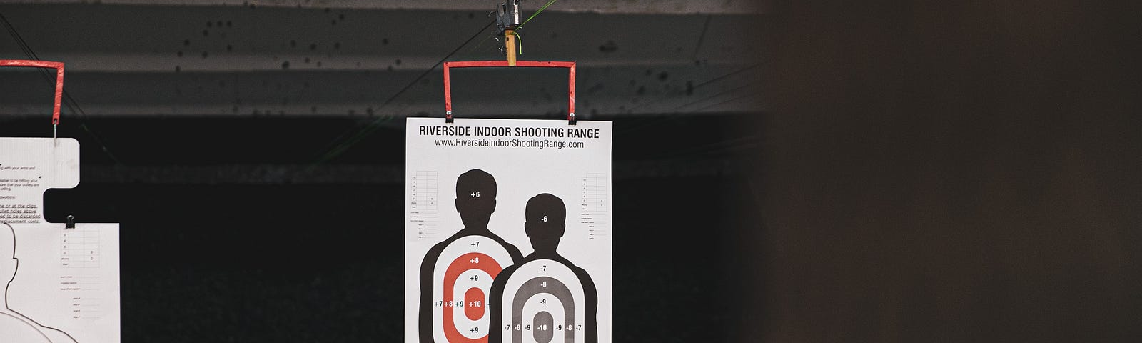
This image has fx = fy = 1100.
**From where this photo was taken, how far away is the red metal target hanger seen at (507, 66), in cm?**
299.1 cm

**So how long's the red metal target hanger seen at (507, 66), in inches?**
14.0 in

